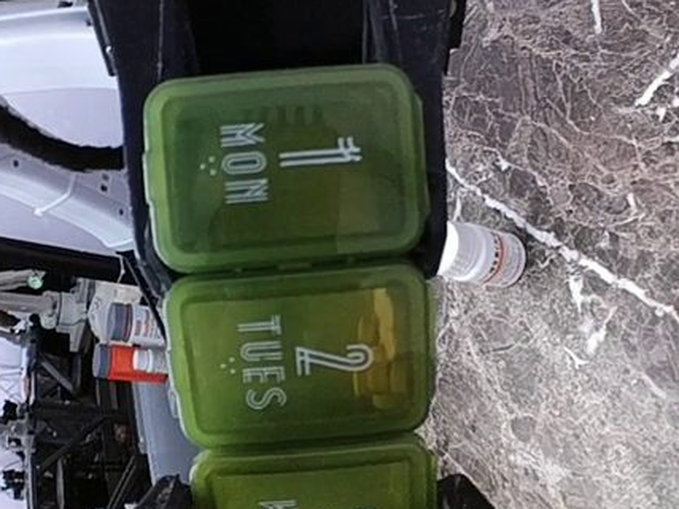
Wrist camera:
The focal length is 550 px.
| farther item, point (466, 312) vs point (124, 5) | point (466, 312) |
| depth of point (231, 153) (millimetres) | 76 |
| how much farther point (601, 72) is than point (252, 99) (millimetres) | 199 |
| dist point (252, 99) to point (231, 153) (millimetres) | 8 |
